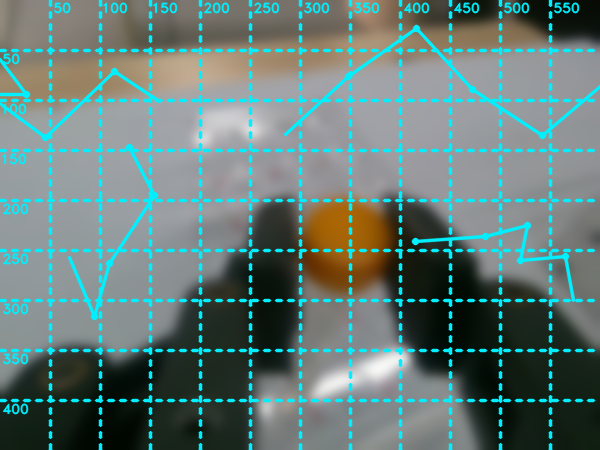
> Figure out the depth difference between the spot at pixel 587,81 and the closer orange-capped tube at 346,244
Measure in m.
0.351
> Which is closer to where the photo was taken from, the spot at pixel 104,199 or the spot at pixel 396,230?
spot at pixel 396,230
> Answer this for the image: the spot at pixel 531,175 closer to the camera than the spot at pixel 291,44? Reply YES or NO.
YES.
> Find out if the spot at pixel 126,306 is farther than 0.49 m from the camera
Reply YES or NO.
NO.
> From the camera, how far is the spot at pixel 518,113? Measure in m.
0.369
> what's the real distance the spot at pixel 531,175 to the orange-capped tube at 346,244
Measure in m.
0.291
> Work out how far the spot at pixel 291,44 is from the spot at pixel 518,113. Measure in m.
0.239
